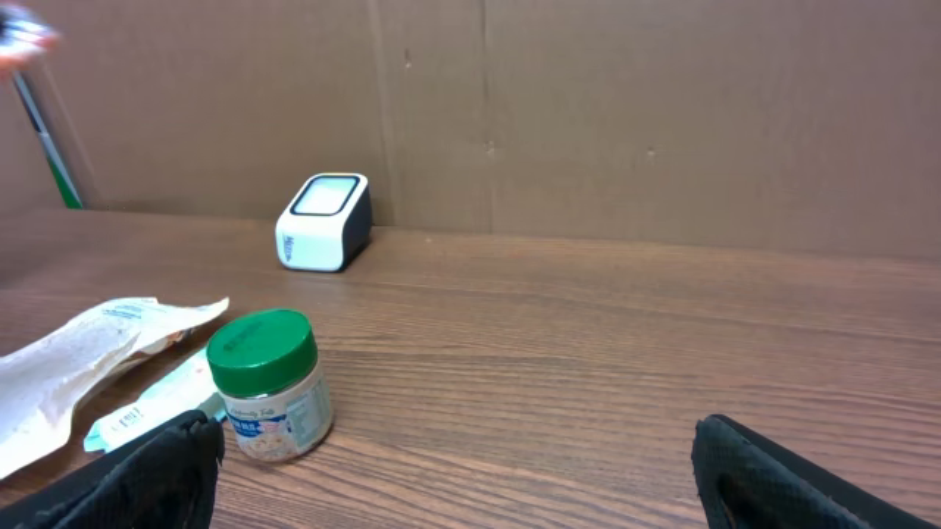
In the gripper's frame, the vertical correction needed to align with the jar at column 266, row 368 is 4.2 inches down.
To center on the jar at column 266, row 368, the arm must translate left.
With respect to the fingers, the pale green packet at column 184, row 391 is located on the left.
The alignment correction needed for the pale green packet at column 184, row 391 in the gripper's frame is 8.4 inches to the left and 6.5 inches down.
